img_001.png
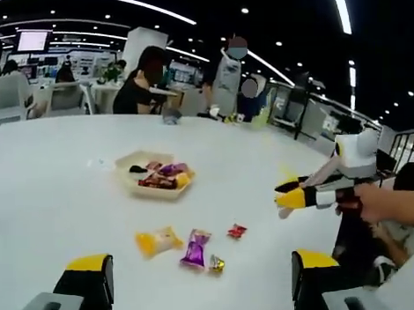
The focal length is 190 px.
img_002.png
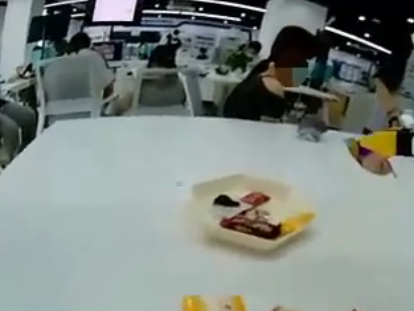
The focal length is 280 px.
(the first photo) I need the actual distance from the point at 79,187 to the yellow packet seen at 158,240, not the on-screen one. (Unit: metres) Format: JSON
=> {"value_m": 0.24}
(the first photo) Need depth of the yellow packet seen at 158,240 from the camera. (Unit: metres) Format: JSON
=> {"value_m": 0.28}
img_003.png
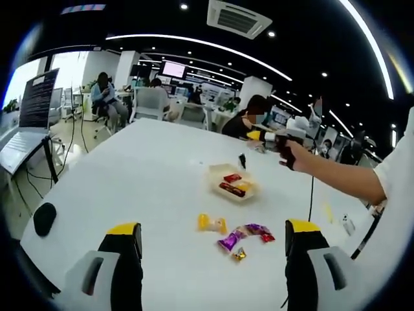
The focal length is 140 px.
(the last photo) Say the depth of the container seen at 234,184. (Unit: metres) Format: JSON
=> {"value_m": 0.51}
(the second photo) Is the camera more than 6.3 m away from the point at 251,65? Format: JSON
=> {"value": false}
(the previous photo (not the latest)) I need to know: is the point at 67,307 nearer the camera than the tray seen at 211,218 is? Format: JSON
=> {"value": true}
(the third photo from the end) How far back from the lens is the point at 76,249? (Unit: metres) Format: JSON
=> {"value_m": 0.21}
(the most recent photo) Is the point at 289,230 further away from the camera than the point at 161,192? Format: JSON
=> {"value": false}
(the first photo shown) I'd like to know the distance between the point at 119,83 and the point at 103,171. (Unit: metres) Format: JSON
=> {"value_m": 2.86}
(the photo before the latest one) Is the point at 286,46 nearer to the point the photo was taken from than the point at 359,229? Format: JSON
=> {"value": false}
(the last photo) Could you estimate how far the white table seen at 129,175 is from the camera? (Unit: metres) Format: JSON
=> {"value_m": 0.39}
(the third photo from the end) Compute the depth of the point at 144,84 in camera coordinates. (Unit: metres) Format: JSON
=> {"value_m": 1.10}
